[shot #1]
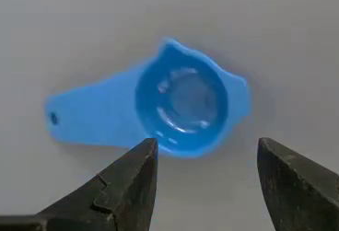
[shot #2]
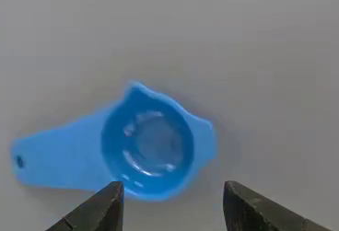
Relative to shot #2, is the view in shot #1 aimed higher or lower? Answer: Lower.
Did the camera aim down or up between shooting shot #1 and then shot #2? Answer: Up.
